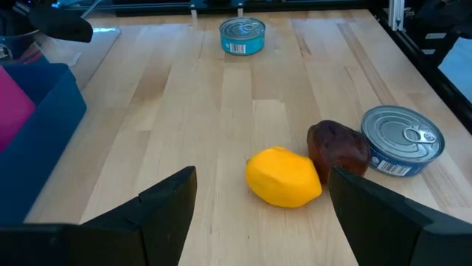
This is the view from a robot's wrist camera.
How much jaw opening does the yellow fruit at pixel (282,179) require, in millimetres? 67 mm wide.
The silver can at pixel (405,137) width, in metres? 0.082 m or so.
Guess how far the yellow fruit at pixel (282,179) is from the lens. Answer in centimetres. 23.8 cm, roughly.
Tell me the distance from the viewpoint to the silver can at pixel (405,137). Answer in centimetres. That's 27.1 cm.
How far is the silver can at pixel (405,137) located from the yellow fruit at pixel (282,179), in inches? I'd say 6.2 in.
